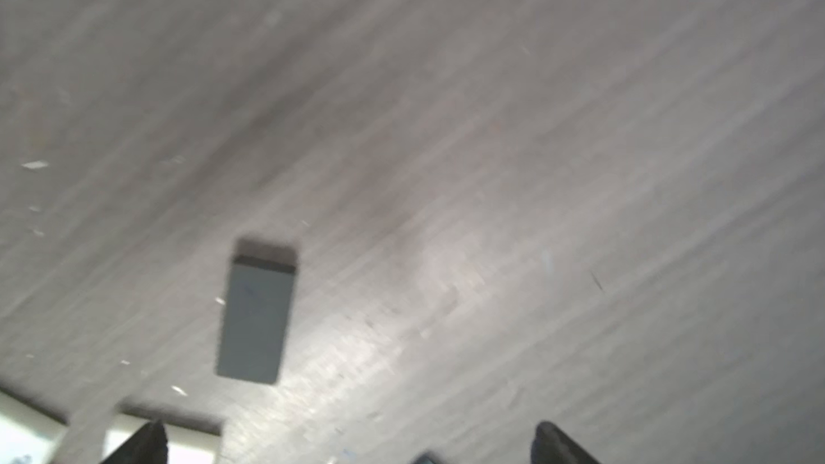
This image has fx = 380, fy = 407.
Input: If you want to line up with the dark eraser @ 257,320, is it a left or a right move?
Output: left
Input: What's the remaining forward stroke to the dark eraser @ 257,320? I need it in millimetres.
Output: 54 mm
